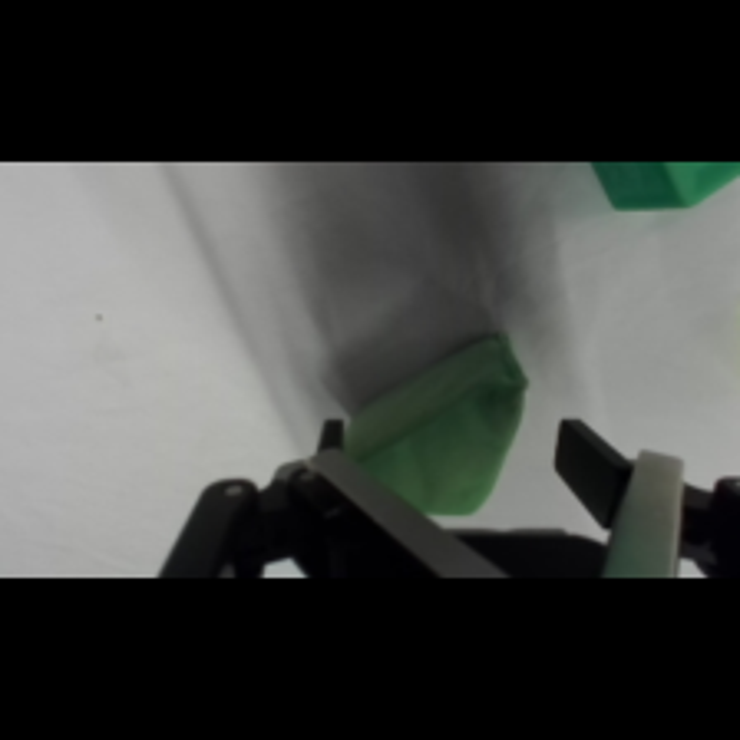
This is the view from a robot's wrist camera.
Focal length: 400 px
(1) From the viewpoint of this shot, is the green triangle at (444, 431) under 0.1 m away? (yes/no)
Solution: no
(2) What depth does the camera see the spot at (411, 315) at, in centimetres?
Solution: Its depth is about 22.1 cm.
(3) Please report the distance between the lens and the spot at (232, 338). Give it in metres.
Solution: 0.229 m or so.
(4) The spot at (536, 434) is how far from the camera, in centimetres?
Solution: 24.3 cm.
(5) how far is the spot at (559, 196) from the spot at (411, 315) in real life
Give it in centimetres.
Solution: Around 9.4 cm.
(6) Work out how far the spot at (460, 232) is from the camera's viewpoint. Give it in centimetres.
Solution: Its depth is about 20.7 cm.
